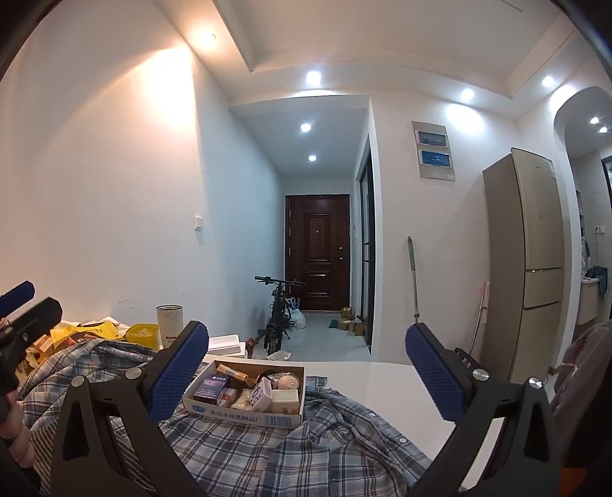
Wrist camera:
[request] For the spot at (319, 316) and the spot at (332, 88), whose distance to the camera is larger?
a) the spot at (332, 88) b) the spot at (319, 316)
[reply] b)
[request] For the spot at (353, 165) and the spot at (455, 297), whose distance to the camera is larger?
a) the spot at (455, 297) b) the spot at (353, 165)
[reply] b)
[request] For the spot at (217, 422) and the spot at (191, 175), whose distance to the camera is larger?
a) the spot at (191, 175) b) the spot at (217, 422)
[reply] a)
